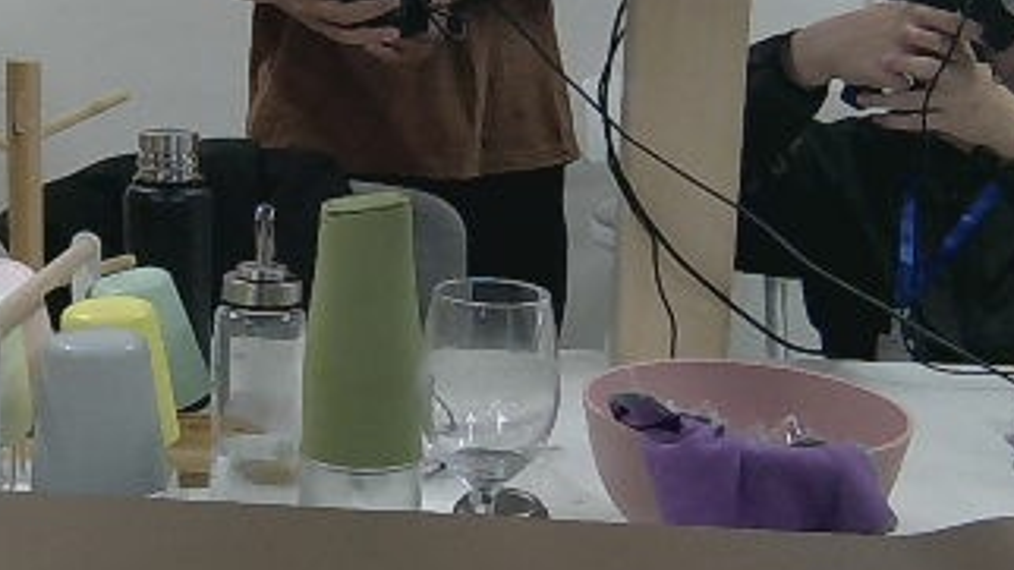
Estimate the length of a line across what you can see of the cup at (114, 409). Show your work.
Real span ≈ 6.4 cm
Endpoints: (39, 409), (159, 409)
Apparent span = 159 - 39 = 120 px
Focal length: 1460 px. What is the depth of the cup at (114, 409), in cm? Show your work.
Distance from the camera = focal length · real span / apparent span = 1460 · 6.4 / 120 = 77.9 cm
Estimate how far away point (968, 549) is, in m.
0.666
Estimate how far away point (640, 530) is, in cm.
68.9
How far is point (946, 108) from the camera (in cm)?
136.9
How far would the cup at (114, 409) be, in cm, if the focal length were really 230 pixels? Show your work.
Distance from the camera = focal length · real span / apparent span = 230 · 6.4 / 120 = 12.3 cm
